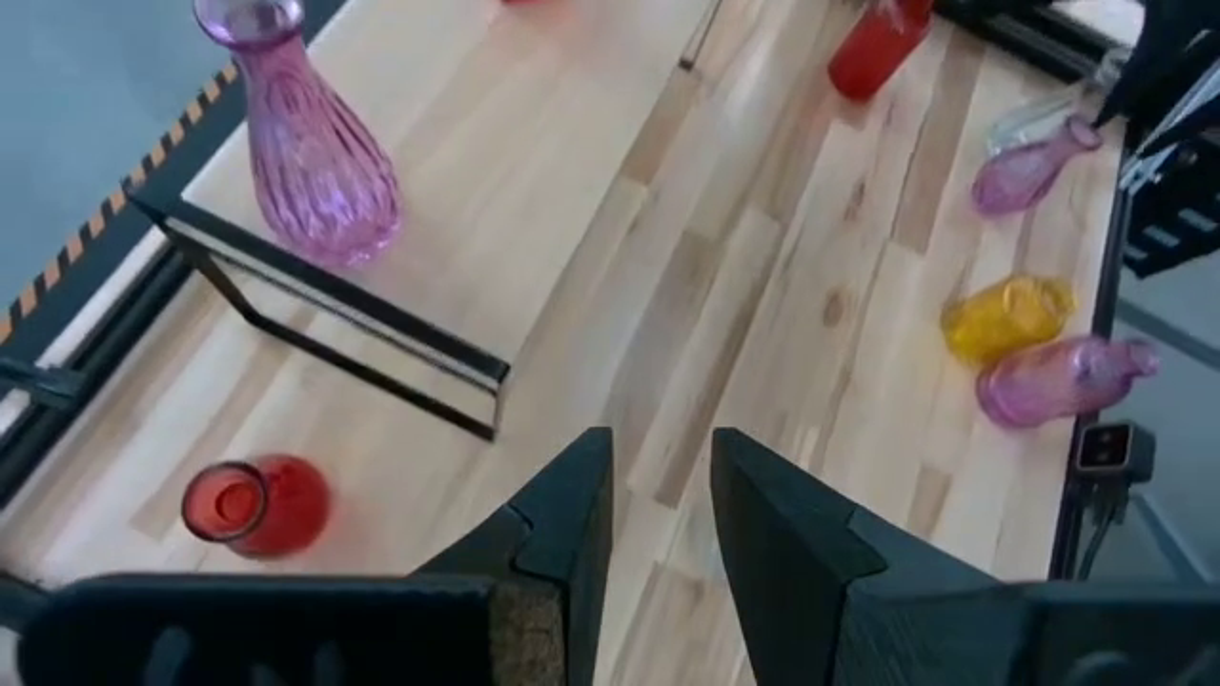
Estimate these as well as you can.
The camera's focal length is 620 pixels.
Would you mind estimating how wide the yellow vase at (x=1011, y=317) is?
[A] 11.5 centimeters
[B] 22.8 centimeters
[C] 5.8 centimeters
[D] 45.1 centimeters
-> C
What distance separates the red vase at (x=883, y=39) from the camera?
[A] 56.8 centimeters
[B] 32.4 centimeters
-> A
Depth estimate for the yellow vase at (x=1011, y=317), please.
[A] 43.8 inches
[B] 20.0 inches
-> B
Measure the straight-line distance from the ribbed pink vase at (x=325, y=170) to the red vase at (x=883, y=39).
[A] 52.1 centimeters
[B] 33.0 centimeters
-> A
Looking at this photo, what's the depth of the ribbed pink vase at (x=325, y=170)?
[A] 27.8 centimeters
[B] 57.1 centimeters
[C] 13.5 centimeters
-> A
